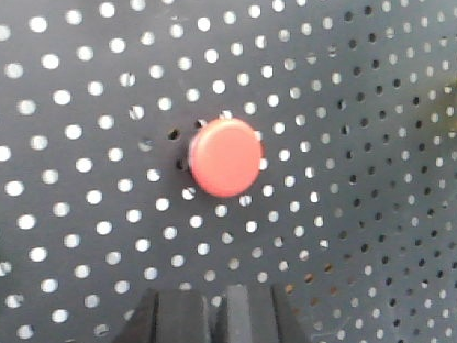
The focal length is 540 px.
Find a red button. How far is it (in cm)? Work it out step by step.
Position in the image: (226, 154)
Endpoints: (226, 119), (226, 197)
Size in pixels = 197 - 119 = 78 px
Physical size: about 3.8 cm
Depth = focal length * physical size / size in pixels = 540 * 3.8 / 78 = 26.3 cm
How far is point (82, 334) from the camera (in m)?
0.26
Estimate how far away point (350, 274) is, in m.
0.34
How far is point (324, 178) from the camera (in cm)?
32.4
